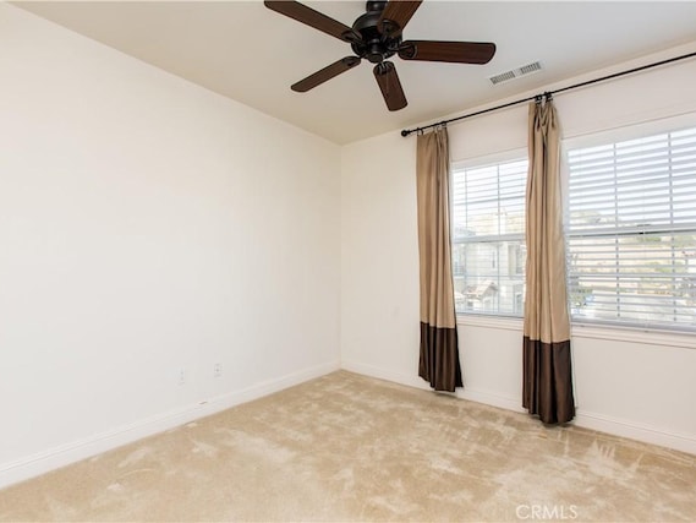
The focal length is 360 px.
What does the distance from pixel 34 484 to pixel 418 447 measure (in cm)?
227

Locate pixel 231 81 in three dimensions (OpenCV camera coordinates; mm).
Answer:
(-929, -1434, 2859)

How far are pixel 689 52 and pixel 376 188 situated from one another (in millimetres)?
2597

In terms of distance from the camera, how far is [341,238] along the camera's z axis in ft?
14.4

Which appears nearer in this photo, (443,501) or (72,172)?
(443,501)

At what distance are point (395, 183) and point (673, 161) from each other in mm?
2205

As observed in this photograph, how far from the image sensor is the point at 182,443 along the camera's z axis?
2.45 m

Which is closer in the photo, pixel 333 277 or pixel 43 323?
pixel 43 323

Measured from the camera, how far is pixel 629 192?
2683 millimetres

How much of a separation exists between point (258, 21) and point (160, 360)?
2.41 meters

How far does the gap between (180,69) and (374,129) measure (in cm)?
194

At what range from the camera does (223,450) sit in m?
2.37

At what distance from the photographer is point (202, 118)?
2965 millimetres

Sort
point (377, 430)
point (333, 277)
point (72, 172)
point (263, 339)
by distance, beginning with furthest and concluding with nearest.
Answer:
1. point (333, 277)
2. point (263, 339)
3. point (377, 430)
4. point (72, 172)

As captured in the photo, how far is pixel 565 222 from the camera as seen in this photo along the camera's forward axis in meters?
2.91

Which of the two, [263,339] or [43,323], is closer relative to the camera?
[43,323]

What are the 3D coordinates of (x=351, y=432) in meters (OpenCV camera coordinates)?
(0.02, 1.25, 2.63)

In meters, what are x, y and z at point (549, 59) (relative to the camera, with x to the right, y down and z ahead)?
(1.43, -1.44, 2.60)

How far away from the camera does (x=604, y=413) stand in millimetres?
2692

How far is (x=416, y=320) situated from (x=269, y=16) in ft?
9.38

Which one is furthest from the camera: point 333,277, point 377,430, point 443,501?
point 333,277

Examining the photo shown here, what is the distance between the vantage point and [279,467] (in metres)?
2.18

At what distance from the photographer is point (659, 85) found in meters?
2.53
